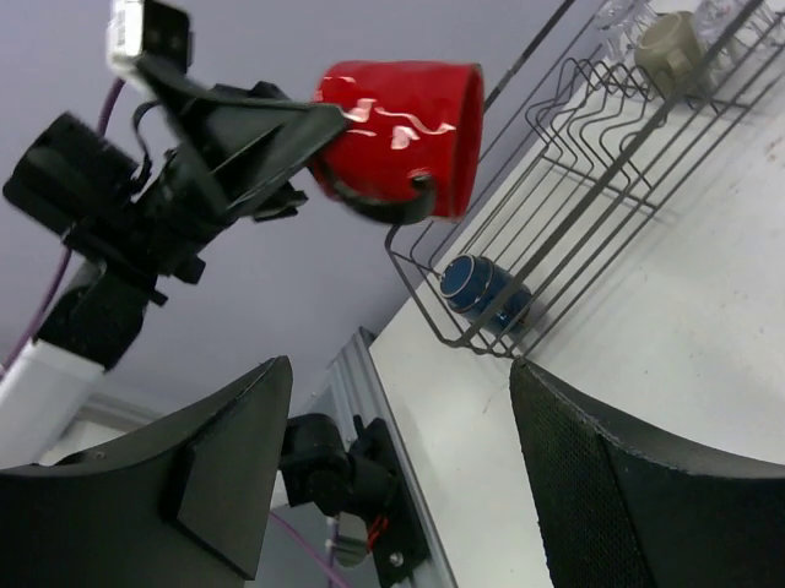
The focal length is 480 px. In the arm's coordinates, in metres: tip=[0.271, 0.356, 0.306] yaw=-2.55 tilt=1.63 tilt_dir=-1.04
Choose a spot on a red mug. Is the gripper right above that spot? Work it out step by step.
Red mug: pixel (412, 110)
Going straight down, the gripper lands at: (764, 558)
Gap right in the image: about 0.017 m, after correcting for the viewing angle (in raw pixels, the point is left of the landing spot)
Gap up in the image: about 0.139 m
Image right, in the arm's axes = (cos(yaw), sin(yaw)) = (cos(-2.55), sin(-2.55)) = (-0.830, -0.558)
Image up, in the arm's axes = (-sin(yaw), cos(yaw)) = (0.558, -0.830)
Move = gap right * image right + gap up * image up = 0.017 * (-0.830, -0.558) + 0.139 * (0.558, -0.830) = (0.063, -0.125) m
Goal = tip + move = (0.271, 0.356) + (0.063, -0.125) = (0.334, 0.231) m
Distance to move = sqrt(0.063^2 + (-0.125)^2) = 0.140 m
Lined up (within 0.02 m)? 0.140 >= 0.02, so no
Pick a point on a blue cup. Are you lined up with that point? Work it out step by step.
Blue cup: pixel (472, 281)
Going straight down, the gripper lands at: (764, 558)
Gap right in the image: about -0.103 m
Gap up in the image: about 0.249 m
Image right, in the arm's axes = (cos(yaw), sin(yaw)) = (cos(-2.55), sin(-2.55)) = (-0.830, -0.558)
Image up, in the arm's axes = (-sin(yaw), cos(yaw)) = (0.558, -0.830)
Move = gap right * image right + gap up * image up = -0.103 * (-0.830, -0.558) + 0.249 * (0.558, -0.830) = (0.224, -0.149) m
Goal = tip + move = (0.271, 0.356) + (0.224, -0.149) = (0.495, 0.207) m
Distance to move = sqrt(0.224^2 + (-0.149)^2) = 0.269 m
Lined up (within 0.02 m)? 0.269 >= 0.02, so no
